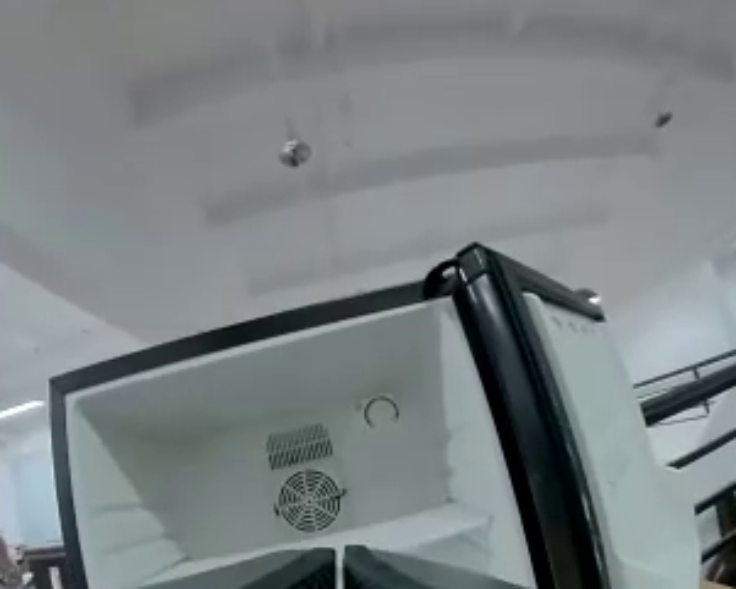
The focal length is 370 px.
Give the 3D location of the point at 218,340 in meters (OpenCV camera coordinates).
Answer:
(-0.130, 0.038, 0.304)

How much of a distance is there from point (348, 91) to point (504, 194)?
2.04 meters

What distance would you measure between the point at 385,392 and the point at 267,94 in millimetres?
2477

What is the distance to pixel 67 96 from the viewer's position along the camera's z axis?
1789 millimetres

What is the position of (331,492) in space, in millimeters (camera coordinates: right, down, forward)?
(-45, 251, 424)

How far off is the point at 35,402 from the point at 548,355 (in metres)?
5.20

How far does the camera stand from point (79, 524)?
22.7cm

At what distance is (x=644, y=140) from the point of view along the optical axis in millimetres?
3492

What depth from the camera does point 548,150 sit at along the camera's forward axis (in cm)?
340.7

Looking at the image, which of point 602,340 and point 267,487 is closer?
point 267,487

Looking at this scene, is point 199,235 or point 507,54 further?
point 199,235

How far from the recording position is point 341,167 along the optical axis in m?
3.03

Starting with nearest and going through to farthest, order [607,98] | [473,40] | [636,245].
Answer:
[473,40] < [607,98] < [636,245]

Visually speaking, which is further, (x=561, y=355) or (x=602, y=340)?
(x=602, y=340)

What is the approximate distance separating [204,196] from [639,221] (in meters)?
5.07

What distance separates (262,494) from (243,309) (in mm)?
3842

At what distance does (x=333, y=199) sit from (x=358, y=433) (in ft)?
9.89

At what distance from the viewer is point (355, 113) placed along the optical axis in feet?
8.74

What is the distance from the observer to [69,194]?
2.14 meters

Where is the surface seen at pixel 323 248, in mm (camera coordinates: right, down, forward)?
(-443, -478, 3762)

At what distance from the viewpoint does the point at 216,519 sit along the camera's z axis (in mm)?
405

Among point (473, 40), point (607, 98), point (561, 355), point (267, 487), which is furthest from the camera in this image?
point (607, 98)

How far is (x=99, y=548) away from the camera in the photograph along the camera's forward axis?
0.750ft
